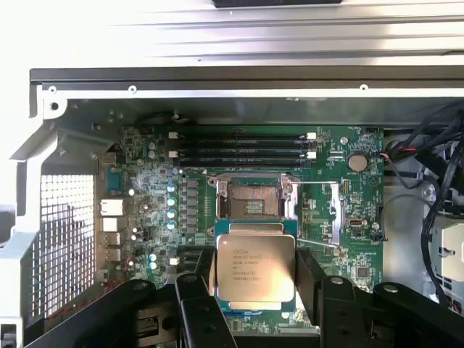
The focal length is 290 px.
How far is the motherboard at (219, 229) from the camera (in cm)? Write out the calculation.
Physical span ≈ 30.2 cm
Edges: (101, 228), (381, 231)
Span in the image = √((381 − 101)² + (231 − 228)²) = 280 px
Distance from the camera = focal length × physical span / span in the image = 290 × 30.2 / 280 = 31.3 cm
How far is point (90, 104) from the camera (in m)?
0.212
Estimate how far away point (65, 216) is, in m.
0.237
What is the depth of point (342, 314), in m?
0.082
